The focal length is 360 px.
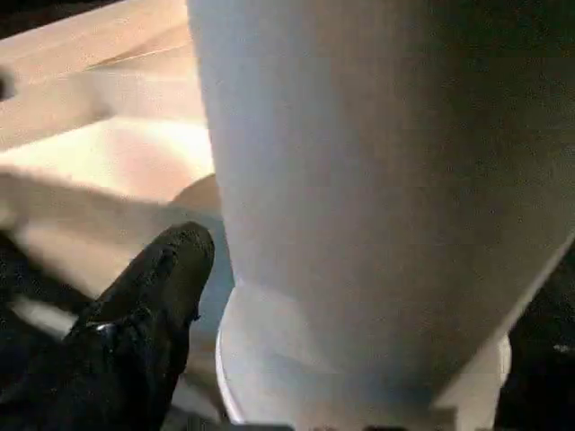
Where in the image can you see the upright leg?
[377,180]

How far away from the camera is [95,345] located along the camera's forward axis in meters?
0.056
